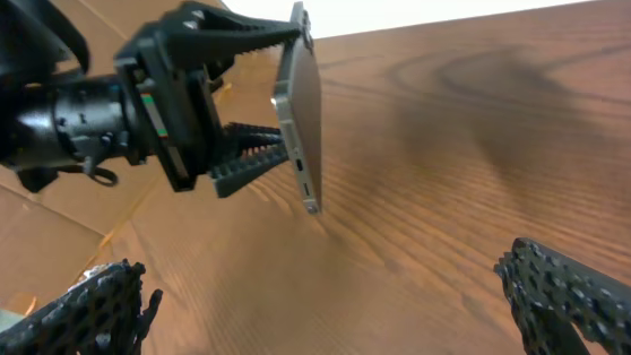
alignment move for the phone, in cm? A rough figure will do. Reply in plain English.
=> Roughly 1 cm to the left and 2 cm up.
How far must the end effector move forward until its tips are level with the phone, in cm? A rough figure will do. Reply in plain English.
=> 11 cm ahead.
